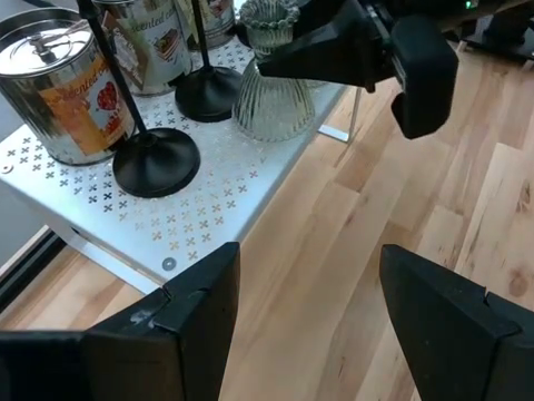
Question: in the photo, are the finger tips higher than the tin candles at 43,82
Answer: No.

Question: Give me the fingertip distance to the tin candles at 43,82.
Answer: The gap is 23 cm.

